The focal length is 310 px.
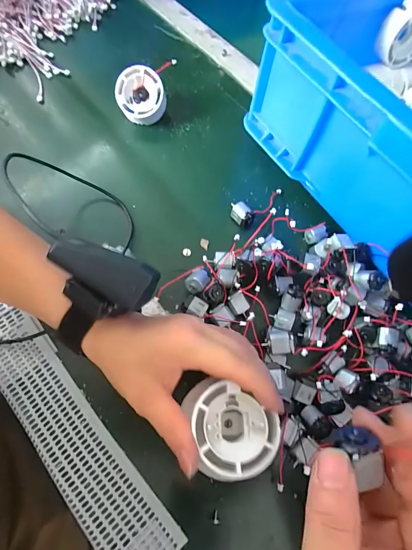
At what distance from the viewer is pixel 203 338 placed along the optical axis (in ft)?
0.640

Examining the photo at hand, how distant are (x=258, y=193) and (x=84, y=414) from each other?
11.15 inches

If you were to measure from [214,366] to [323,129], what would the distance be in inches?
9.19

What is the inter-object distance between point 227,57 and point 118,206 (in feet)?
0.888

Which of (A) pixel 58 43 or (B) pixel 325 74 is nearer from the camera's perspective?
(B) pixel 325 74

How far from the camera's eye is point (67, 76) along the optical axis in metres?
0.403

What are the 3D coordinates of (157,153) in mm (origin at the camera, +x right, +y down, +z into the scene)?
(-58, -144, 371)

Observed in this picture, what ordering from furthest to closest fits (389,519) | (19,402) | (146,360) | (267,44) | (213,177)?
(213,177), (267,44), (19,402), (146,360), (389,519)

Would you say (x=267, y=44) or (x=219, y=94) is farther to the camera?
(x=219, y=94)

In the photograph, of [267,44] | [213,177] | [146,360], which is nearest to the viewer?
[146,360]

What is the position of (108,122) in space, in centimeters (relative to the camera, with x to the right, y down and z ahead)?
(-12.2, -19.0, 39.0)

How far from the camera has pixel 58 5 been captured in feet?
1.453

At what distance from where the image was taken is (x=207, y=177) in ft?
1.184

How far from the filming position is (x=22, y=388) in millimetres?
256

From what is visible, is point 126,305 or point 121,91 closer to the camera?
point 126,305

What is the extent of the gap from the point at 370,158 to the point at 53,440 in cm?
34.8

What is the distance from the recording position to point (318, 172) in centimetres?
31.7

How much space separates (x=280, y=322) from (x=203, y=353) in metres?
0.121

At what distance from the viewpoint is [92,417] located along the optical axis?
25.3 cm

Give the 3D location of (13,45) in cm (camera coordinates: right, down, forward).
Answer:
(-24.6, -29.2, 40.2)

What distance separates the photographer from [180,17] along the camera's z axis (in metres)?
0.486

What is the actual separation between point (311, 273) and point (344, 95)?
14.7 cm

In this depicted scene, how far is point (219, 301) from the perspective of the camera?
283 mm
